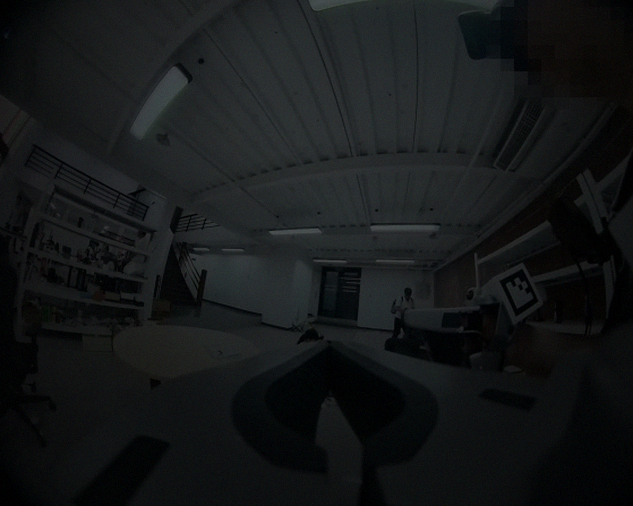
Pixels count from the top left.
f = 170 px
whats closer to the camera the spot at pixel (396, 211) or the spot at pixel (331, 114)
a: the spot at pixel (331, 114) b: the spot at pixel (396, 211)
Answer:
a
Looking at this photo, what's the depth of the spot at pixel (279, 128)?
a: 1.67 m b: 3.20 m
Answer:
a
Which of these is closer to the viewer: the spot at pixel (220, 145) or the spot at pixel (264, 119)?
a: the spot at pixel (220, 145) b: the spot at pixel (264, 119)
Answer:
b
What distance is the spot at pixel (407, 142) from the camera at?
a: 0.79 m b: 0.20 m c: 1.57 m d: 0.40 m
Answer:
c
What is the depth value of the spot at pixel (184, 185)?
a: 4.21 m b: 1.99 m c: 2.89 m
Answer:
c
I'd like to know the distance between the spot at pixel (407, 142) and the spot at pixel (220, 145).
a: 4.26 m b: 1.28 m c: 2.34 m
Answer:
c
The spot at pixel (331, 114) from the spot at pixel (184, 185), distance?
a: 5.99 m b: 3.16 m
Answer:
b
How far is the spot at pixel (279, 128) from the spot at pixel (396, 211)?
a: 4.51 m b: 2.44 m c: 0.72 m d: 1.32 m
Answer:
b
